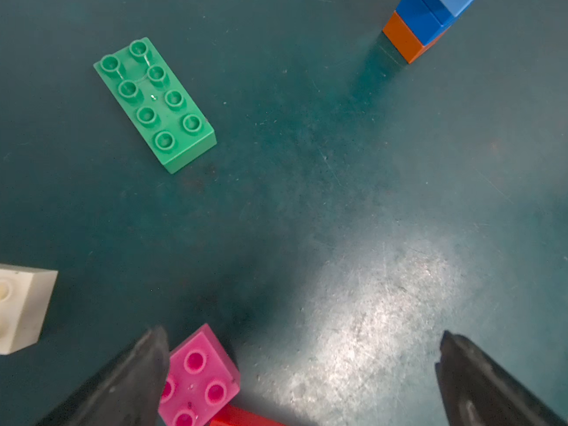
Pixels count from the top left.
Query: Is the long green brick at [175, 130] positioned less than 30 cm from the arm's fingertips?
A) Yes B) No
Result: A) Yes
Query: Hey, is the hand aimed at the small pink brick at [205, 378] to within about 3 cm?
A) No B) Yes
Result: A) No
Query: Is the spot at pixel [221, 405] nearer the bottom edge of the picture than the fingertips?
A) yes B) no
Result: A) yes
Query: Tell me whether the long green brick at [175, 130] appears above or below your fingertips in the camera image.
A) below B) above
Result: B) above
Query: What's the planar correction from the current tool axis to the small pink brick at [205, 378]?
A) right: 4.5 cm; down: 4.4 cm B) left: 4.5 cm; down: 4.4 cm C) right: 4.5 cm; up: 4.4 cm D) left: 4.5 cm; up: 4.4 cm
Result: B) left: 4.5 cm; down: 4.4 cm
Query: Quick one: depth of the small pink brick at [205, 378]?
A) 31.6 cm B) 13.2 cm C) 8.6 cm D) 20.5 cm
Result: B) 13.2 cm
